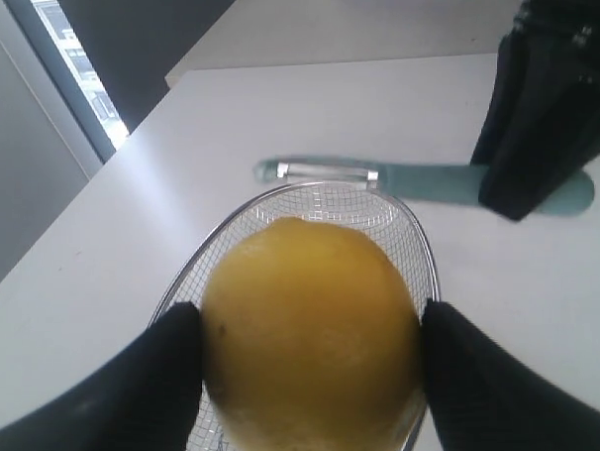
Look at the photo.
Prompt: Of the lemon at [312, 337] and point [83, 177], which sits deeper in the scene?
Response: Point [83, 177].

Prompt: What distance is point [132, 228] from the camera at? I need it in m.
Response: 0.569 metres.

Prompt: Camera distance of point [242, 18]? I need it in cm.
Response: 102.1 centimetres.

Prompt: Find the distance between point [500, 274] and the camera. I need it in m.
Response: 0.415 metres.

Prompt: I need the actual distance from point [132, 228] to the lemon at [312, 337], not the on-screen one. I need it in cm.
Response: 51.0 centimetres.

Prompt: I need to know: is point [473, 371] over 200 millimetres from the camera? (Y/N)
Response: N.

